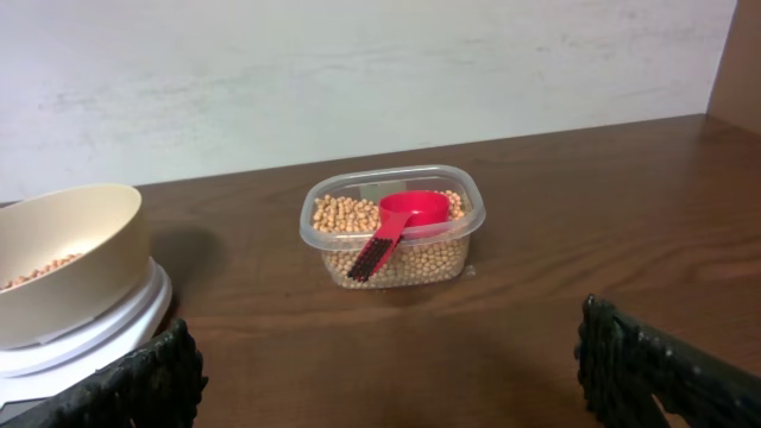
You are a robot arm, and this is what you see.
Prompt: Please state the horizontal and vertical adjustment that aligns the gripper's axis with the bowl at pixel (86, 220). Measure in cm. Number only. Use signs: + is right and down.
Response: (-28.9, 9.3)

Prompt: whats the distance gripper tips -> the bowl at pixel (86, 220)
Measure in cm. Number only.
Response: 40.3

